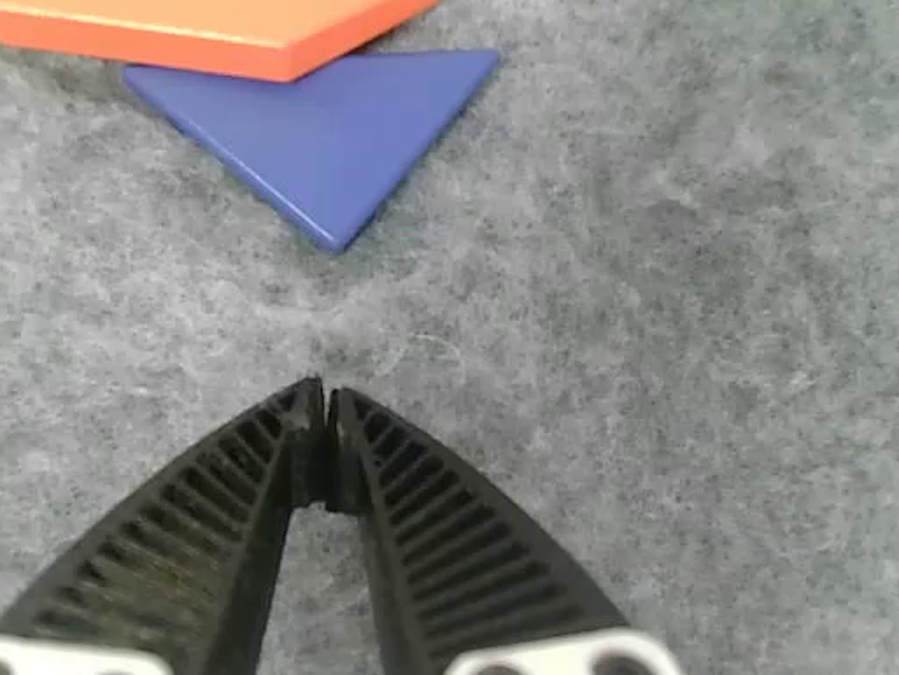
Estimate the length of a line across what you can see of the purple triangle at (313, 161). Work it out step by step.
Physical size ≈ 2.9 cm
Endpoints: (309, 74), (318, 242)
Apparent size = √((318 − 309)² + (242 − 74)²) = 168 px
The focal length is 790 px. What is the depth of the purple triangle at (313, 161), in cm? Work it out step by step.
Depth = focal length × physical size / apparent size = 790 × 2.9 / 168 = 13.6 cm
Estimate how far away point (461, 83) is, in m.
0.140
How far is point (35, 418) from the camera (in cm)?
13.1
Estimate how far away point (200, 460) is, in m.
0.106
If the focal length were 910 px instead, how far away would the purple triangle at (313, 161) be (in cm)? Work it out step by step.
Depth = focal length × physical size / apparent size = 910 × 2.9 / 168 = 15.7 cm
